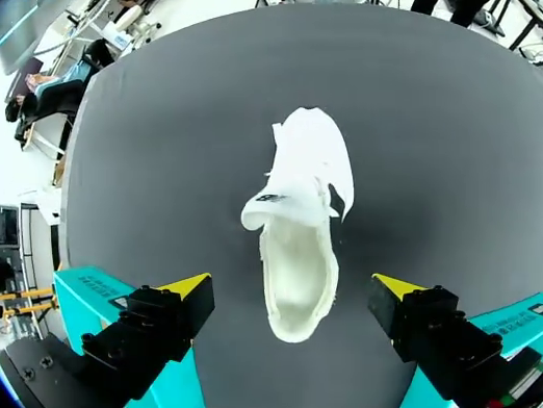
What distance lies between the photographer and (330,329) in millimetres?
291

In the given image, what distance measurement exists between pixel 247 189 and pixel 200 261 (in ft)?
0.480

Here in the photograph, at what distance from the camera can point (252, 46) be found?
35.8cm

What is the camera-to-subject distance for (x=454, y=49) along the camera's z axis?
0.254 m

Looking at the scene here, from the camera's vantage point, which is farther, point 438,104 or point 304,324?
point 438,104

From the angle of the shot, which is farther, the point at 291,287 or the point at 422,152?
the point at 422,152

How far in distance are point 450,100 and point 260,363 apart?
58.0 centimetres

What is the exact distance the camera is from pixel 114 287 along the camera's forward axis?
36.1 centimetres

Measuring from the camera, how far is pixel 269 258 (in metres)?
0.228

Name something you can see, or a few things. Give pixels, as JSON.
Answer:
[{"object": "shoe", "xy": [300, 222]}]

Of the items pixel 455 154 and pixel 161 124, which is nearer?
pixel 455 154

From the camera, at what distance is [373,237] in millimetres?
286

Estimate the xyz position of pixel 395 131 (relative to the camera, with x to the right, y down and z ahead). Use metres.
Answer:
(0.189, -0.111, 0.286)

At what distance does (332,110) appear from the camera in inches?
12.28

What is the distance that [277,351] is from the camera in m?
0.309

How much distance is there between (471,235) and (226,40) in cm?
61.0

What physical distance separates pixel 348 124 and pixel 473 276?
33.7 cm

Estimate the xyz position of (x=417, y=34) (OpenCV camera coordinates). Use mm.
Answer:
(294, -353, 276)
